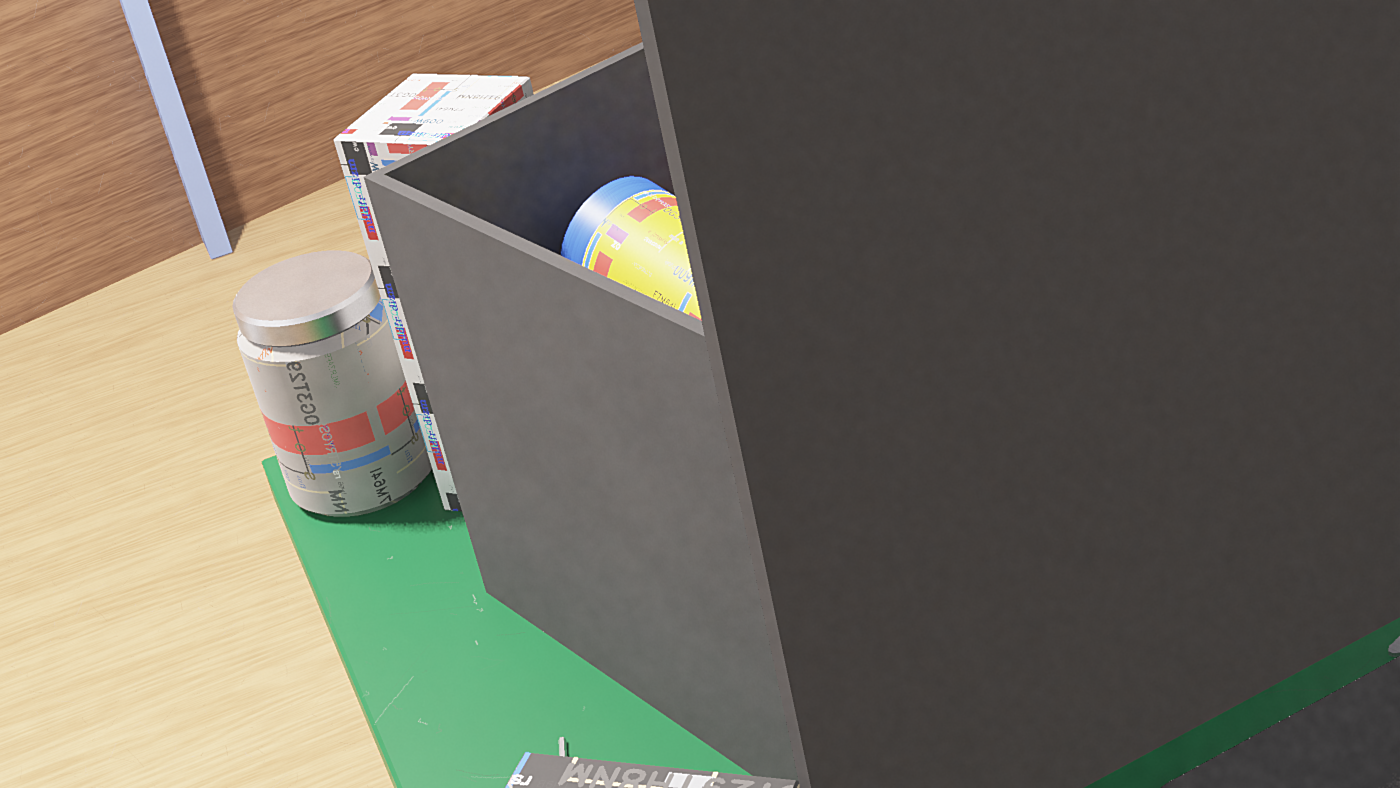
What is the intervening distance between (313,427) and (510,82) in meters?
0.201

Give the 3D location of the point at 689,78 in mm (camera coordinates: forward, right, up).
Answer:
(480, -2, 71)

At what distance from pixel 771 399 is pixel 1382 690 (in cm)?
39.8

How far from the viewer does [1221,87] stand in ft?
1.821

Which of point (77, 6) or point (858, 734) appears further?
point (77, 6)

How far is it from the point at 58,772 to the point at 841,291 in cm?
190.8

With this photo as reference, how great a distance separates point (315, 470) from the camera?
105.8cm

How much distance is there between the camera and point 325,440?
104.6 centimetres

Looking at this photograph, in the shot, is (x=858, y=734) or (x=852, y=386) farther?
(x=858, y=734)

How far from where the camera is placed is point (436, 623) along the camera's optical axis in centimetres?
98.7

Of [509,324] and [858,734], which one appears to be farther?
[509,324]

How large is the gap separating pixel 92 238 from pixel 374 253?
2337mm

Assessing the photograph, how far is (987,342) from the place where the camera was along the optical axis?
55.3 centimetres

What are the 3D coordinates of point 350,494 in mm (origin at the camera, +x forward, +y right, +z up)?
(1063, -175, -50)

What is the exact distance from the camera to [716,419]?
0.743m

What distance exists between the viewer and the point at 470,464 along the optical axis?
0.941 meters

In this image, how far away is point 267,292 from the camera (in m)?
1.045
